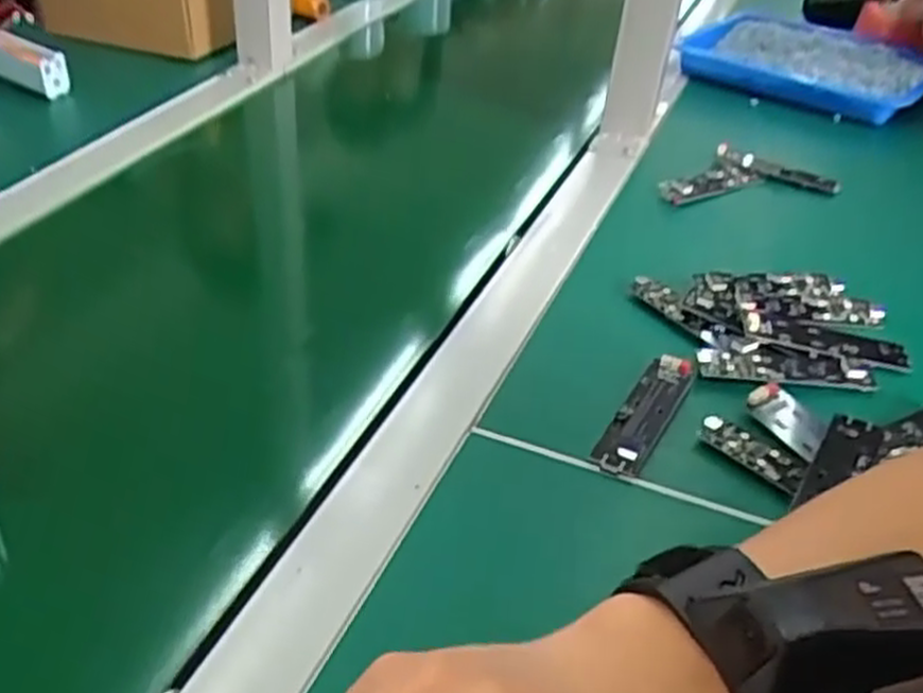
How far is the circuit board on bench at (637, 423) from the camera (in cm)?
41.6
